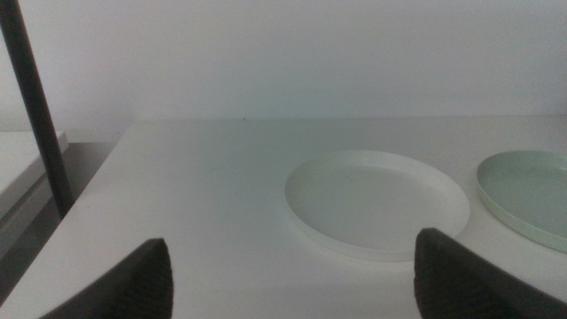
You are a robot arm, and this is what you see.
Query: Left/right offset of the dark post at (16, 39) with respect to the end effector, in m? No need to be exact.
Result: Left by 0.24 metres
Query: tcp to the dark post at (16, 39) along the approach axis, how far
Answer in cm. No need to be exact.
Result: 28 centimetres
